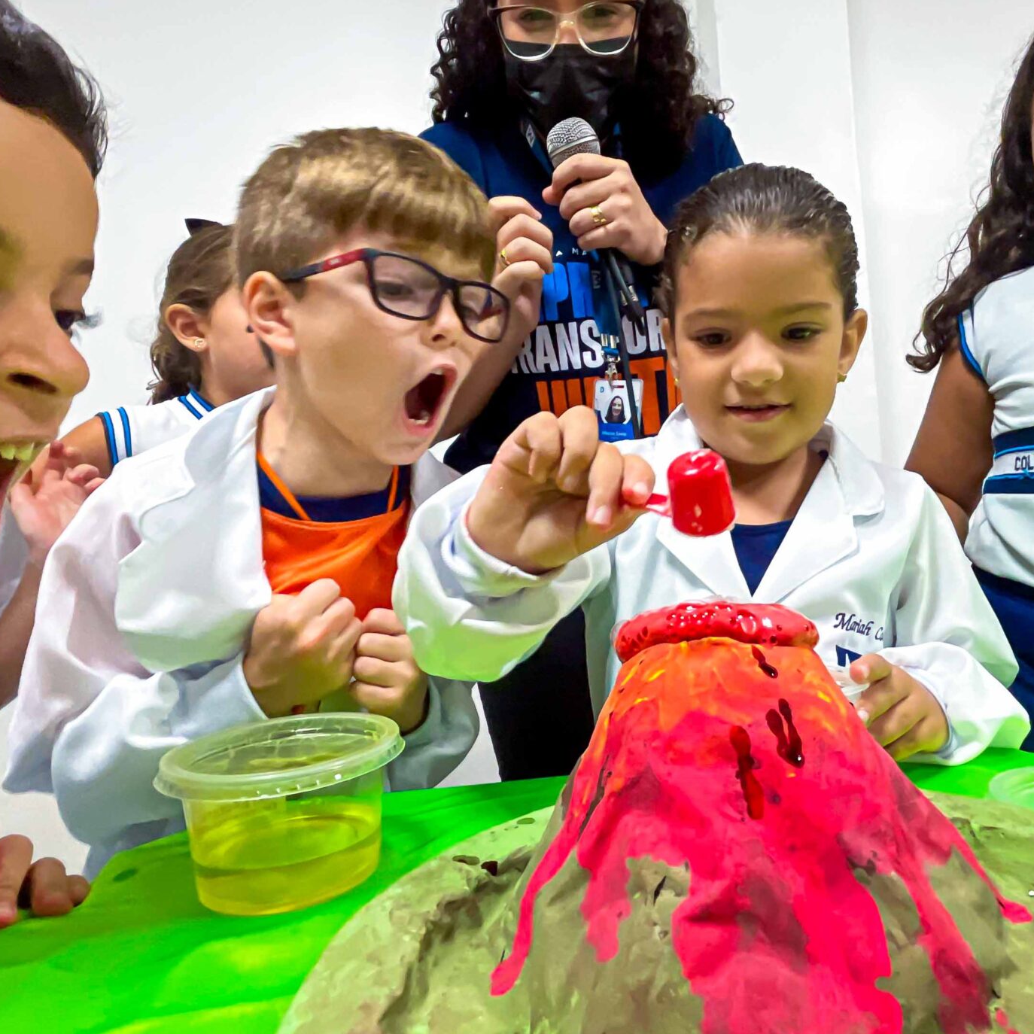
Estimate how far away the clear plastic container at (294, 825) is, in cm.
58.9
